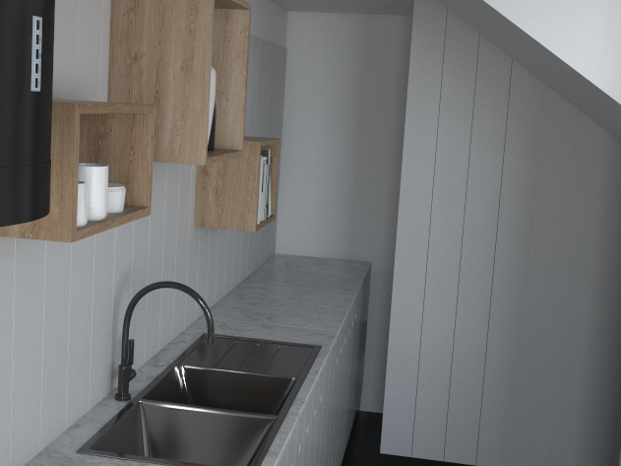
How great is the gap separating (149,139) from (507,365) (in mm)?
2629

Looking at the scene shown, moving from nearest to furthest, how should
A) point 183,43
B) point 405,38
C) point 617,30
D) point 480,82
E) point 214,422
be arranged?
point 183,43, point 214,422, point 617,30, point 480,82, point 405,38

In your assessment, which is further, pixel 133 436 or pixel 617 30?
pixel 617 30

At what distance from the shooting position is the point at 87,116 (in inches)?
79.7

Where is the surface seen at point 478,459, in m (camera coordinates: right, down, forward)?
(0.80, 1.08, 4.22)

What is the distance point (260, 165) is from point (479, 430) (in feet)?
5.84

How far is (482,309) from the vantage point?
13.5ft

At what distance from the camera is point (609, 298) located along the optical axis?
4.03 m

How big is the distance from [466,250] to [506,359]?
0.54 metres

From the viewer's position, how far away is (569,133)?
13.0 ft

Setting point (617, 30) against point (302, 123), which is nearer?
point (617, 30)

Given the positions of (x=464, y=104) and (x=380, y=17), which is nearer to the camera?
(x=464, y=104)

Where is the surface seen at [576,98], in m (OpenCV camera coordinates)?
(1.09, -0.56, 3.61)

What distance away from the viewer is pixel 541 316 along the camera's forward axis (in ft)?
13.4

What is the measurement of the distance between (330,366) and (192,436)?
874 mm

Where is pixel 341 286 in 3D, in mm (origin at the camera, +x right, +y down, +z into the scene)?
(150, 262, 4325)

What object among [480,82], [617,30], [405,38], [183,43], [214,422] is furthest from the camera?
[405,38]

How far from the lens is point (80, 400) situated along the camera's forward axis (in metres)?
2.36

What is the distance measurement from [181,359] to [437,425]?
1722 mm

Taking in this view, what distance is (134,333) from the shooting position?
2756 mm

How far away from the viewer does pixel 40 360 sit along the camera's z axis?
2.09 meters

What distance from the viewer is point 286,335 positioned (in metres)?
3.35

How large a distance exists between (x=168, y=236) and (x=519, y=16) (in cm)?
141
